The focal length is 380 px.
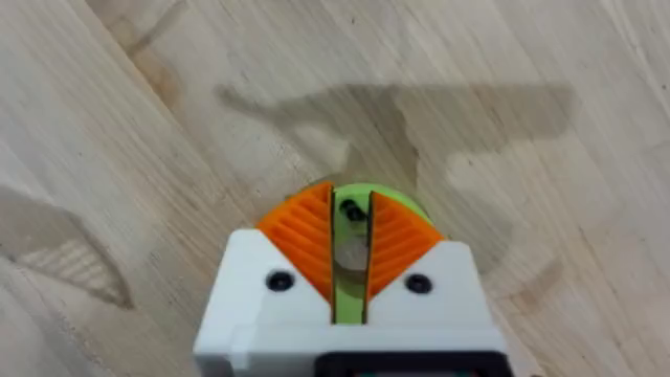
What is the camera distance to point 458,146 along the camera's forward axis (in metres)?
0.225

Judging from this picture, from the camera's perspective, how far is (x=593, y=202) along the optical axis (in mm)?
226

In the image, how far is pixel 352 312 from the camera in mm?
212

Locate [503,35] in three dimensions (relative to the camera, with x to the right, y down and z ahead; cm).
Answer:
(9.3, -8.4, 21.8)

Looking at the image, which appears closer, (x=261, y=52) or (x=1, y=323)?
(x=261, y=52)

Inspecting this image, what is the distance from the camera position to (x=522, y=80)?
22.0 cm

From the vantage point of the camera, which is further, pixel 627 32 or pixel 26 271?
pixel 26 271

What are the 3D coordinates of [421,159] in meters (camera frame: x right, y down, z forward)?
(0.048, -0.014, 0.226)

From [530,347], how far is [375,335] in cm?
18.5

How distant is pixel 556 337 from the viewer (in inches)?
9.24

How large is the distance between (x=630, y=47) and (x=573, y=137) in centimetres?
5.9

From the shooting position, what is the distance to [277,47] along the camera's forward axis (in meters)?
0.221

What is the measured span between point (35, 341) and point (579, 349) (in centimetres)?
34.2

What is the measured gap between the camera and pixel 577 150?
0.733ft

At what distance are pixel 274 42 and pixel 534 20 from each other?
0.148m

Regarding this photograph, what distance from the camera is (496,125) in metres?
0.223

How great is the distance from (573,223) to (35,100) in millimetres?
328

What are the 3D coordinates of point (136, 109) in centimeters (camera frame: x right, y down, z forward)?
(-12.0, -4.4, 22.6)

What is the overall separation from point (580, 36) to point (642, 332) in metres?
0.182

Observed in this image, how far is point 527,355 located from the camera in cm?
23.6
